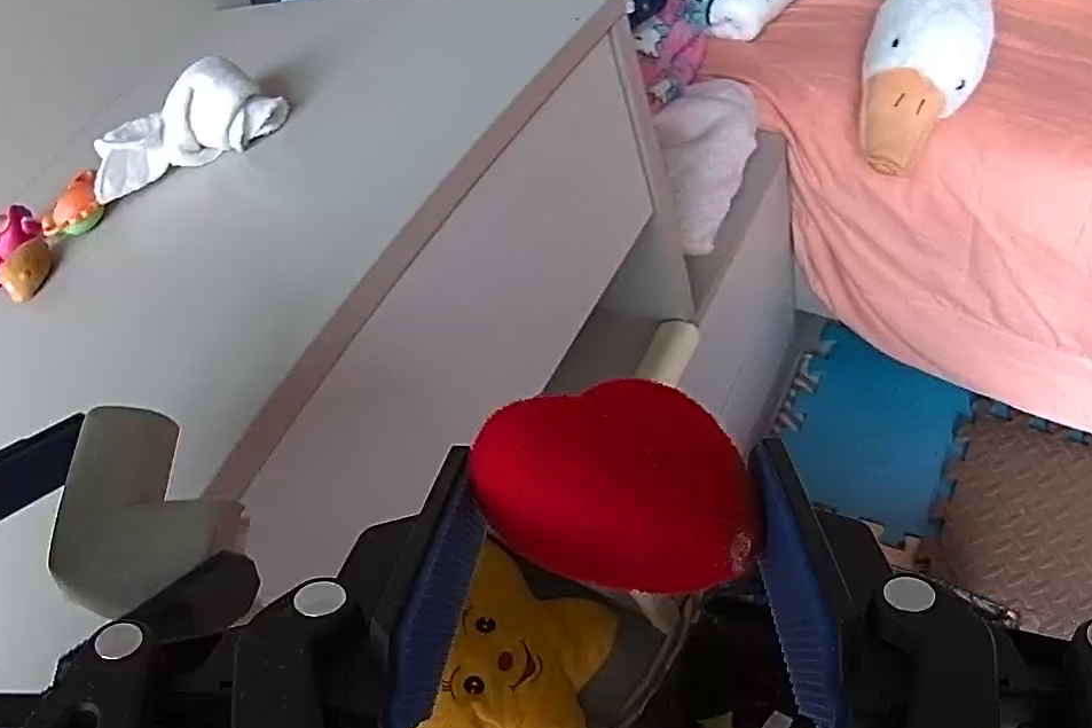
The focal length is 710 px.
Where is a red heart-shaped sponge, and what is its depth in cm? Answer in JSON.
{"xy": [613, 486], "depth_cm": 10.0}
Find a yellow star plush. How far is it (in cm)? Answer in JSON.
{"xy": [524, 657], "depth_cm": 77.8}
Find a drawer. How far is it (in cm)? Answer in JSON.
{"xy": [473, 330], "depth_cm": 35.7}
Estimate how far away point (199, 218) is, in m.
0.345
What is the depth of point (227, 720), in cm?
6.1
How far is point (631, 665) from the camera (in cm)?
83.2
